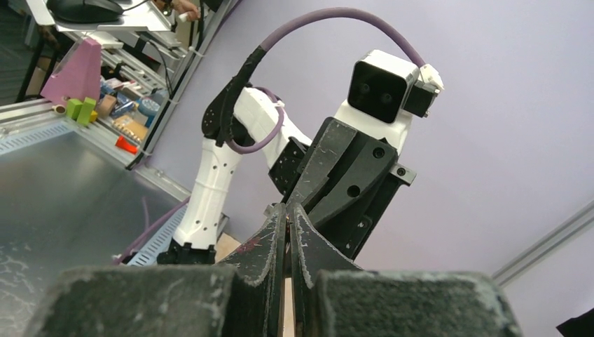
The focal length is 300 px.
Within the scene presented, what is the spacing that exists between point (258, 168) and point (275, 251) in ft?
2.442

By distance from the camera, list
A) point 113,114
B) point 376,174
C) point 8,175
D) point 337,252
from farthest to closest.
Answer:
point 113,114, point 8,175, point 376,174, point 337,252

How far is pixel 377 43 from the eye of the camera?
0.669 m

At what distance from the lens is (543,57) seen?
0.642 m

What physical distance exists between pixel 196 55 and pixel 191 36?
1.62 inches

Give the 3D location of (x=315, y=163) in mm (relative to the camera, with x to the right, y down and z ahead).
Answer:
(12, -5, 205)

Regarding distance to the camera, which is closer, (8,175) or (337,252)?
(337,252)

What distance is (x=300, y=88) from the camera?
0.727 meters

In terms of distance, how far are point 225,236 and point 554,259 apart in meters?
0.867

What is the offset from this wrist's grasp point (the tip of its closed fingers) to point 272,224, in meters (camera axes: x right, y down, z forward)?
(-0.006, 0.000, -0.034)

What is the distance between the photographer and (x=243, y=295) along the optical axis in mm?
41

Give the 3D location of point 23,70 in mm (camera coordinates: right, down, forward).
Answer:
(-1811, -660, 1981)

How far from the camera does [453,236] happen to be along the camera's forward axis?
2.730 feet

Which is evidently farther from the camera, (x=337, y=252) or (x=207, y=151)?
(x=207, y=151)

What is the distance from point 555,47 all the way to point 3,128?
1.206 m

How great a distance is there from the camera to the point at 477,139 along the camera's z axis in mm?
722

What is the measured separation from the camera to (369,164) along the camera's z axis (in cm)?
20.1

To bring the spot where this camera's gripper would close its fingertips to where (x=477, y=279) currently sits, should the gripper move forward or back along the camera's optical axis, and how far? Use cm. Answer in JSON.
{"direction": "back", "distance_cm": 11.5}

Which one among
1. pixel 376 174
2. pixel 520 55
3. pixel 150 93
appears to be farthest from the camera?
pixel 150 93

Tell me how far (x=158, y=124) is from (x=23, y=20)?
2680 mm

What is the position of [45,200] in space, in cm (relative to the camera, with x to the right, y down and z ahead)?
(-50.0, 5.9, 59.5)

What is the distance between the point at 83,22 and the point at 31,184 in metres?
0.351

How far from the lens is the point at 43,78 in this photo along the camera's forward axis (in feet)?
4.736

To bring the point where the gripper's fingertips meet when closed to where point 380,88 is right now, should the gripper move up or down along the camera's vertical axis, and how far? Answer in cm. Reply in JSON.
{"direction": "up", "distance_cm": 7.8}

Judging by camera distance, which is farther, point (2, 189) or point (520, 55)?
point (520, 55)

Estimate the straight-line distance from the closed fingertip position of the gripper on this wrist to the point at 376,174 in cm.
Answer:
7.7

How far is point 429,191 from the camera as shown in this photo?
0.788 meters
